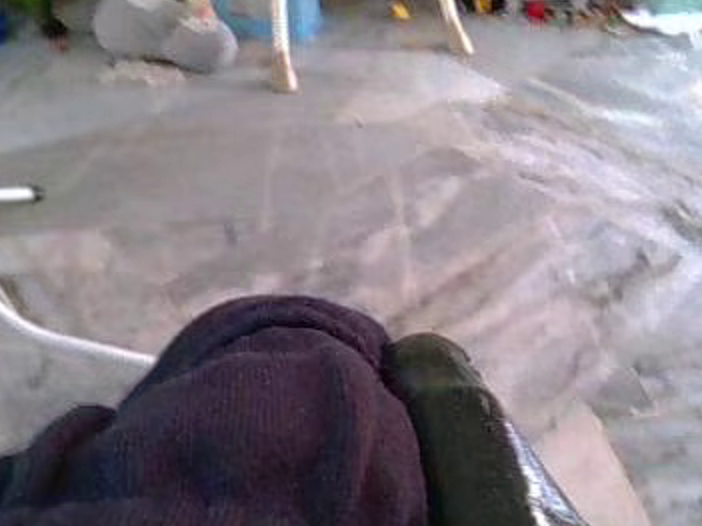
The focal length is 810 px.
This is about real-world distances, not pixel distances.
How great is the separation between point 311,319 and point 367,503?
0.028m

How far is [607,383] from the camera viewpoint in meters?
1.210

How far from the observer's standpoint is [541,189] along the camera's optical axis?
5.285 ft

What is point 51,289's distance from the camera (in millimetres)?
1259

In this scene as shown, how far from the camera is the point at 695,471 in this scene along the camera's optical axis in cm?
109.9

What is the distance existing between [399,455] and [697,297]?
144.3cm

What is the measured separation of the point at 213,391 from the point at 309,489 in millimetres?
13

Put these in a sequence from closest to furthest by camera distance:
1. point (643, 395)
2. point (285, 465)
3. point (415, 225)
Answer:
1. point (285, 465)
2. point (643, 395)
3. point (415, 225)

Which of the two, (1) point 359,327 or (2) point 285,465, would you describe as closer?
(2) point 285,465

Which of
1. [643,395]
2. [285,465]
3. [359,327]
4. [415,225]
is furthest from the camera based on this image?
[415,225]

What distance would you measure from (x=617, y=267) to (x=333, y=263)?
49.2 cm

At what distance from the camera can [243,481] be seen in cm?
6.3

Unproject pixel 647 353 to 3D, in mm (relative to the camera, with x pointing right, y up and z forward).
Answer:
(453, -140, 1274)

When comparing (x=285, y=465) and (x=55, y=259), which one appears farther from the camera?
(x=55, y=259)

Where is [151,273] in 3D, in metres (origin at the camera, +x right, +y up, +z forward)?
(-0.329, -0.016, 1.312)

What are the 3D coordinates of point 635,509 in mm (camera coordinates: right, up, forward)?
(360, -313, 1037)

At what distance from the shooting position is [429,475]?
69 millimetres

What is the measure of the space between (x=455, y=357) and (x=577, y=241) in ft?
4.771

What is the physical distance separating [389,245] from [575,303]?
12.73 inches

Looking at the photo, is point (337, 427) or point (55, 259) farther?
point (55, 259)

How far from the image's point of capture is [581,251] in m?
1.463

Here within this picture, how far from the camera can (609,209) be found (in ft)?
5.189

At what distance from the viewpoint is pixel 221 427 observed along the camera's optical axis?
6.6cm
